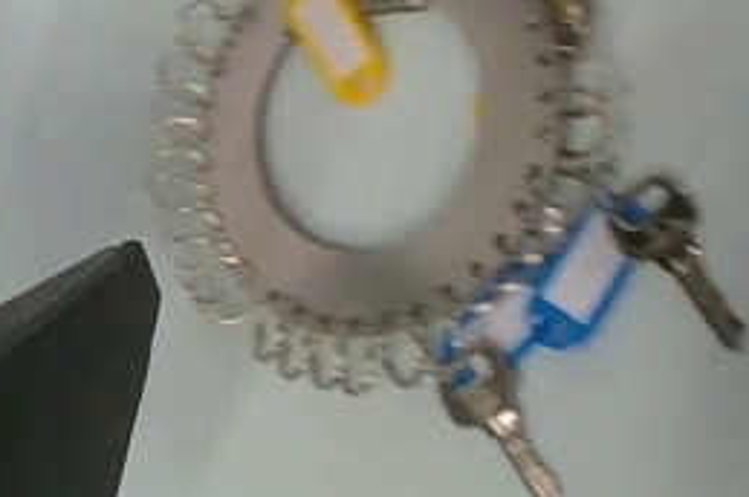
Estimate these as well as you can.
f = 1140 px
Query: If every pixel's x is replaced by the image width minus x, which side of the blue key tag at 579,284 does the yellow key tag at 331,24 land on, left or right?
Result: Right
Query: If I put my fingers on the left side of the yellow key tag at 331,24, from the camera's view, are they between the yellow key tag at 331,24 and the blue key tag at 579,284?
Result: No
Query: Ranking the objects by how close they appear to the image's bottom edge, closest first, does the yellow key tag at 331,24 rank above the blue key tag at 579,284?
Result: No
